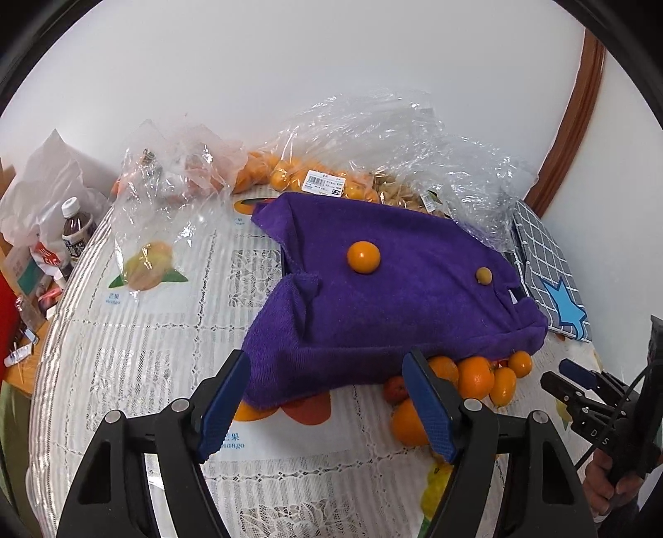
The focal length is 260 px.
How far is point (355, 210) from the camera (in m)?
0.314
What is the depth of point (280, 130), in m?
0.344
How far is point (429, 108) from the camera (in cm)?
37.3
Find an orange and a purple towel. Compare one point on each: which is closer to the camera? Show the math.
Orange: pixel (362, 253), depth ≈ 25.6 cm
Purple towel: pixel (330, 327), depth ≈ 21.9 cm
Compare the depths: 21.9 < 25.6
Closer: purple towel
